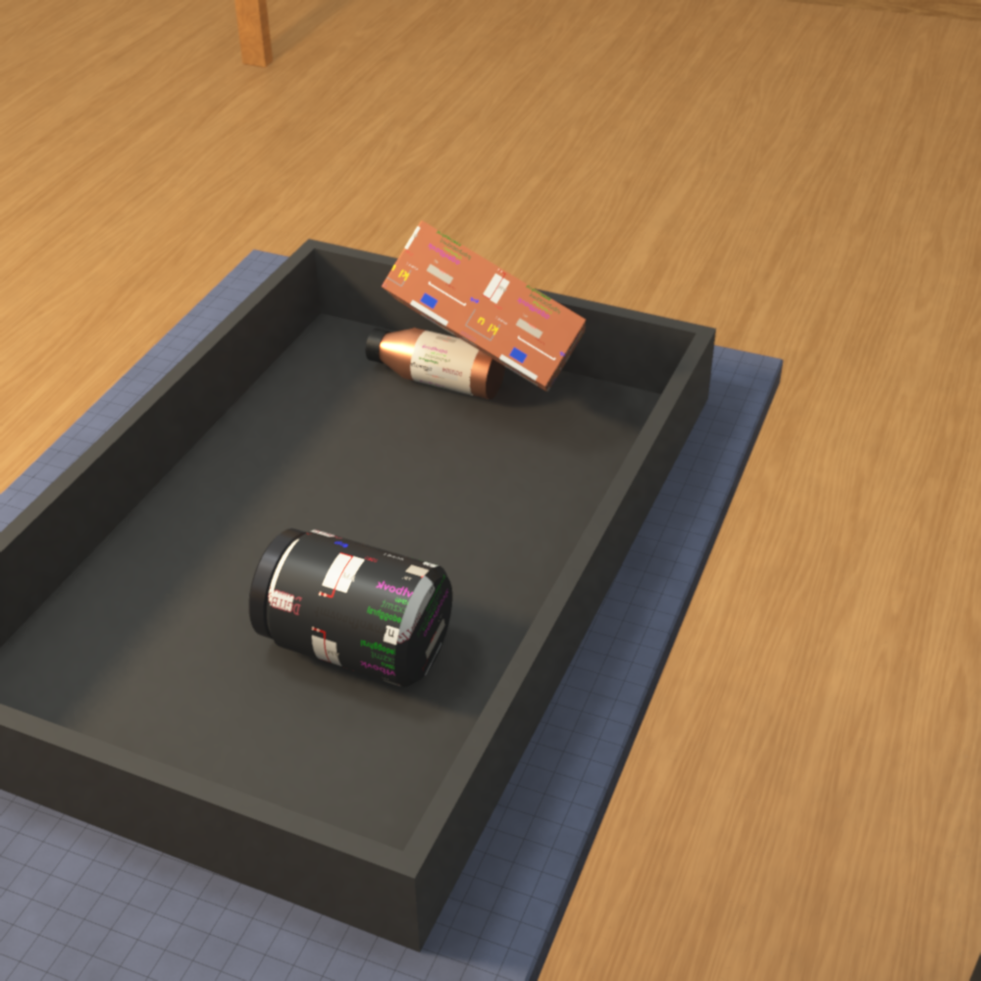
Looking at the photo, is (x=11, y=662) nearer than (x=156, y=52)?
Yes

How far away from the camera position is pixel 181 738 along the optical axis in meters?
0.939

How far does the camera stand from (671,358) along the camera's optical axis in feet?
3.972

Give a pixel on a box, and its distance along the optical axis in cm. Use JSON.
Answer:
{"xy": [485, 306], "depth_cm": 111.1}

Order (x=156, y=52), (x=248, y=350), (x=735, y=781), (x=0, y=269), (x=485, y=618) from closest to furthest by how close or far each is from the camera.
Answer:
(x=485, y=618) → (x=248, y=350) → (x=735, y=781) → (x=0, y=269) → (x=156, y=52)

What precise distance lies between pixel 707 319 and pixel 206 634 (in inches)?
84.55

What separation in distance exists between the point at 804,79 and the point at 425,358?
307.5 cm

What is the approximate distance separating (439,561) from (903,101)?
3.209 metres

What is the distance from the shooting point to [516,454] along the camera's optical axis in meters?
1.173

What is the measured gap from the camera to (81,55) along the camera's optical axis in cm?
411.3

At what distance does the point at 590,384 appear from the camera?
125.1 cm

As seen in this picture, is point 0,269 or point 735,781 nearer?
point 735,781

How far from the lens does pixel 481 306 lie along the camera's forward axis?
43.74 inches

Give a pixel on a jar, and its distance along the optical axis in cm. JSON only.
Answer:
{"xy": [351, 604], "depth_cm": 92.8}

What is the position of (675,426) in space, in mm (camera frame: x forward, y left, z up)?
(1131, -151, 53)

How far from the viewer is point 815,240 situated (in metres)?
3.249

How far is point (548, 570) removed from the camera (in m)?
1.063

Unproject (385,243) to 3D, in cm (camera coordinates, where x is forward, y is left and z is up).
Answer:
(325.1, 24.8, 58.1)

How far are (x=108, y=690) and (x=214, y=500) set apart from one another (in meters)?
0.210
